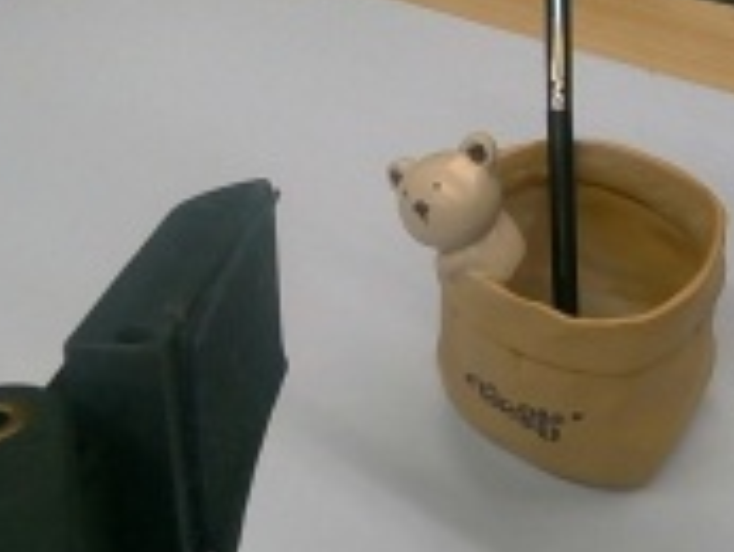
<question>does pixel 600,261 sit closer to the lens than pixel 277,23 does
(yes/no)</question>
<answer>Yes</answer>
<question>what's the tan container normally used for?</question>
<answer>Holding pens or other small items.</answer>
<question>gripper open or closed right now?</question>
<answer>Can't tell for sure, since only one dark jaw is clearly in view.</answer>
<question>When you look at this picture and think about how far things are from the camera, which would you say is nearer, the thin black brush seen at 557,125 or pixel 460,31?</question>
<answer>The thin black brush seen at 557,125</answer>
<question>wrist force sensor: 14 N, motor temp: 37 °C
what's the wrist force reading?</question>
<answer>The wrist force sensor reads 14 N.</answer>
<question>Is the separation between pixel 451,53 and the camera under 30 centimetres? (yes/no)</question>
<answer>No</answer>
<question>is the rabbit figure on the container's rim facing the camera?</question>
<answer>It's a bear figure on the rim, not a rabbit, and it's facing roughly toward the camera.</answer>
<question>Does the camera see pixel 430,307 from a shorter distance than pixel 553,503? (yes/no)</question>
<answer>No</answer>
